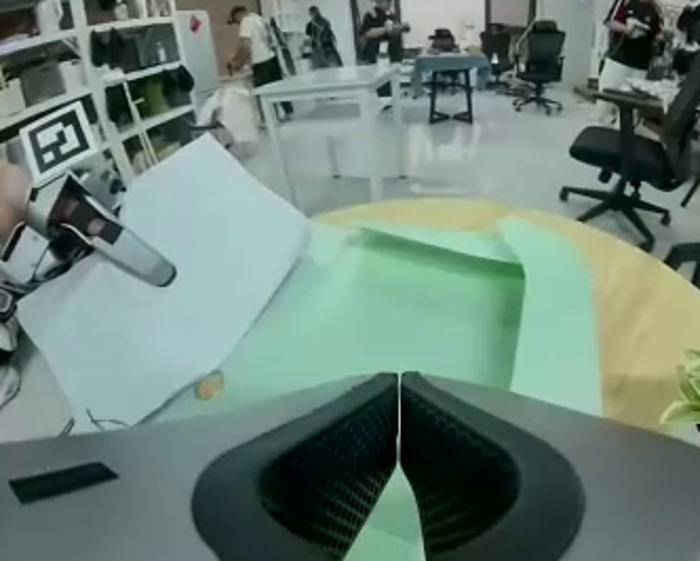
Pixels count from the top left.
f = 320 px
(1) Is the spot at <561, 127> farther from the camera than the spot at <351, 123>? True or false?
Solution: True
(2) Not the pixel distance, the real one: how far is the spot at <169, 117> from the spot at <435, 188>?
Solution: 2.48 metres
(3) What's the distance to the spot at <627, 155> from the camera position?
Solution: 0.98 metres
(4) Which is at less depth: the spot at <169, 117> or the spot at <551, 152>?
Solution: The spot at <551, 152>
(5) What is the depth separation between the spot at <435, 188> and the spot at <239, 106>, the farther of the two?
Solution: 0.81 metres
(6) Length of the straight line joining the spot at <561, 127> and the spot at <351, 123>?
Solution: 2.66 metres
